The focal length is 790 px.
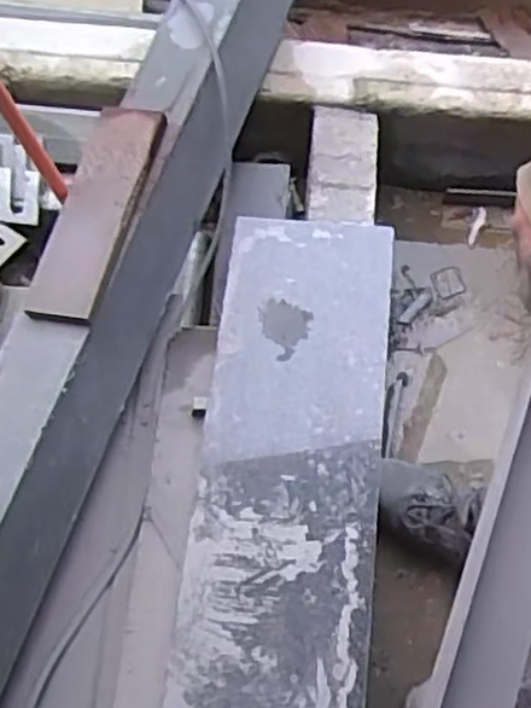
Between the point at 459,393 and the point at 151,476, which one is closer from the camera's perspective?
the point at 151,476

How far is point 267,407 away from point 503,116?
2.171ft

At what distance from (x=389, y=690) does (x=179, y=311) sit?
680mm

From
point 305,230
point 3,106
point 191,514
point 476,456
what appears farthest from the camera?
point 476,456

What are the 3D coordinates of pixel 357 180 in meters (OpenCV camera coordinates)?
(0.147, -0.274, 1.256)

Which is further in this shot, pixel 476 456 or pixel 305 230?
pixel 476 456

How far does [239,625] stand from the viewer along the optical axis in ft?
3.15

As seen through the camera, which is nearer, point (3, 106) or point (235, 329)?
point (3, 106)

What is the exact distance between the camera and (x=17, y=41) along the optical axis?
1301 millimetres

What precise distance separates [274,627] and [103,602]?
0.811ft

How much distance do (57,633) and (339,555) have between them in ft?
1.25

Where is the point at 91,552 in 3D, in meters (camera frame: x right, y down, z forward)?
(-0.231, 0.264, 1.059)

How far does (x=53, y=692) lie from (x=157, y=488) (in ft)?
0.94

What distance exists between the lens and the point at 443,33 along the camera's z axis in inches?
62.83

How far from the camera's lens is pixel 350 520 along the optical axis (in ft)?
3.27

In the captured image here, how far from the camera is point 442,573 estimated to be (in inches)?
49.48

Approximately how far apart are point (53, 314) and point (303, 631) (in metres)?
0.49

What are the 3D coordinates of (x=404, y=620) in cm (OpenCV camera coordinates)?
(21.9, 41.9, 121.6)

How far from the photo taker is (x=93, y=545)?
3.477ft

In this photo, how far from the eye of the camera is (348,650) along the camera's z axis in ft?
3.09

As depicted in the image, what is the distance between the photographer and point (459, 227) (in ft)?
4.79

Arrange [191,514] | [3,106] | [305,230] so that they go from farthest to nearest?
[305,230] > [191,514] > [3,106]

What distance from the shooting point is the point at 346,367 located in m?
1.08
